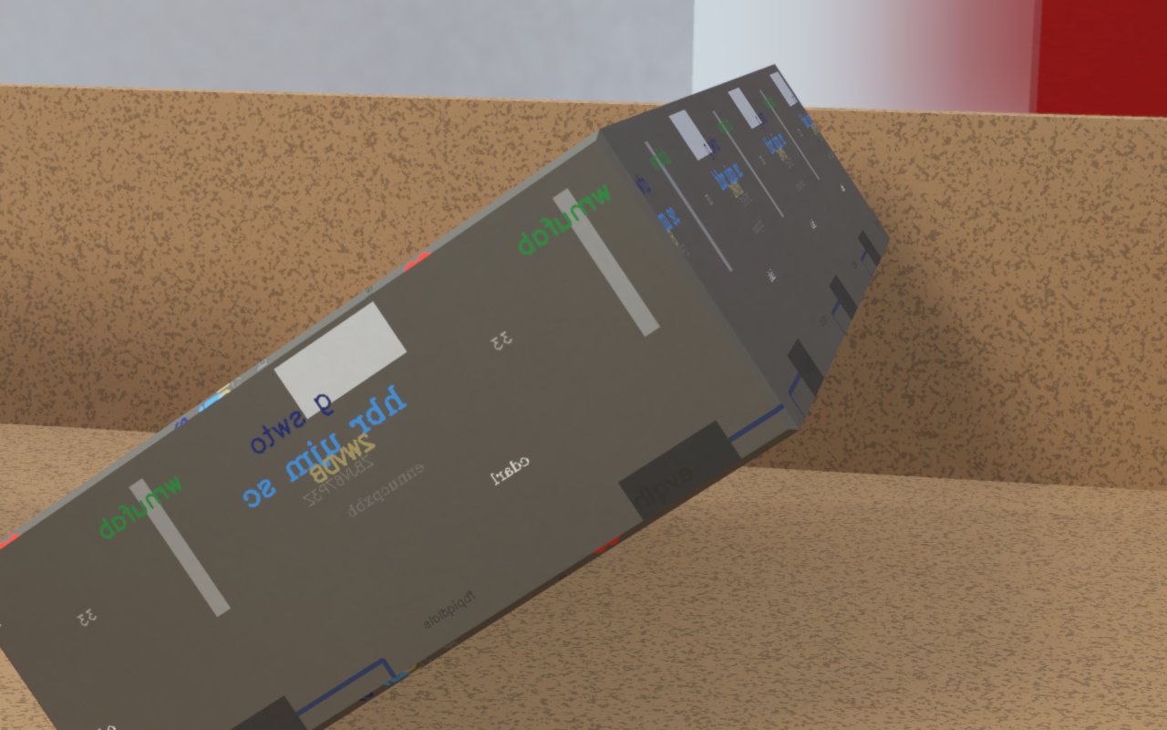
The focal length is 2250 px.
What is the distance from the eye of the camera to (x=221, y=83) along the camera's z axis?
422.3 centimetres

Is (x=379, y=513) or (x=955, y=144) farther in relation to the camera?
(x=955, y=144)

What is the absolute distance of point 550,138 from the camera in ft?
1.476

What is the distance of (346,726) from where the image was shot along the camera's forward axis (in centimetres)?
29.5

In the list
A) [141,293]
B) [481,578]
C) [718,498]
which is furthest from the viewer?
[141,293]

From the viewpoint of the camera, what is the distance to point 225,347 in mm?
470

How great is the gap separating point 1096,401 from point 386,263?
0.145 meters

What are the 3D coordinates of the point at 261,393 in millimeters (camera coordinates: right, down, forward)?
(-35, 3, 241)

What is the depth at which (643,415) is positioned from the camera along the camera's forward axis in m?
0.234

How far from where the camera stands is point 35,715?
0.297m

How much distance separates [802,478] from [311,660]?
0.696ft

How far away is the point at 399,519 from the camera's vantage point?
24.1 centimetres

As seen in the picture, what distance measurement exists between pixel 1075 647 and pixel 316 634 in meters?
0.138

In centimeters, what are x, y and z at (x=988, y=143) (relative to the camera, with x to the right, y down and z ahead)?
(7.8, -4.3, 43.4)

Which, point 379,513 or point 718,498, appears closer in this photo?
point 379,513

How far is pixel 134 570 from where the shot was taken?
0.247m

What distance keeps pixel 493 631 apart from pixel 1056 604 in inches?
3.59

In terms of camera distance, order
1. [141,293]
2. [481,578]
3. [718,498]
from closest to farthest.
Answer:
[481,578]
[718,498]
[141,293]

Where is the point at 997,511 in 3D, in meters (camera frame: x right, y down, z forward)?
(0.077, 0.027, 0.420)

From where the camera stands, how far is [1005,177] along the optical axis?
0.435 meters

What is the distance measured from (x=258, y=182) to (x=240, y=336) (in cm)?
3.2

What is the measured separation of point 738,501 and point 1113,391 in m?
0.078

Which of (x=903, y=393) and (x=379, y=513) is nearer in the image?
(x=379, y=513)
